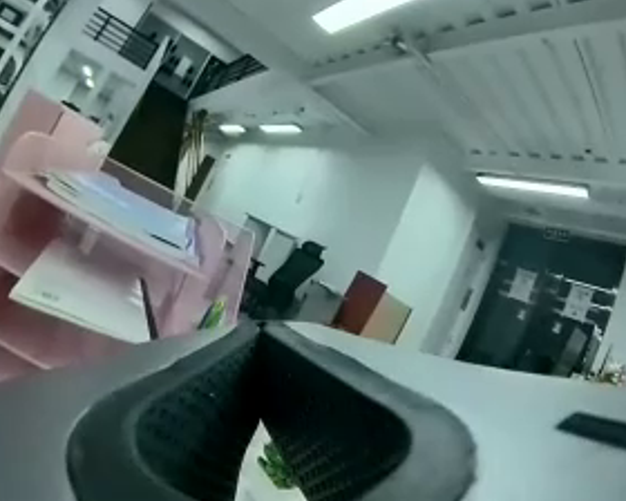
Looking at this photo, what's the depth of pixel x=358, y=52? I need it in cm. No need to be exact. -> Estimated at 283 cm.
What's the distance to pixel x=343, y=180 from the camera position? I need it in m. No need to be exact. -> Pixel x=343, y=180 sits about 4.37 m away.
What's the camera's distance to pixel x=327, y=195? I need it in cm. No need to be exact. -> It's roughly 447 cm from the lens.
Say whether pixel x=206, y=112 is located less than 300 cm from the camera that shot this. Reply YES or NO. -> NO
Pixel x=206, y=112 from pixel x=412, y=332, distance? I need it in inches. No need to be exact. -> Around 177 in.
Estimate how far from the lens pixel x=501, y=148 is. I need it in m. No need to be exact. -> 3.48 m, roughly.
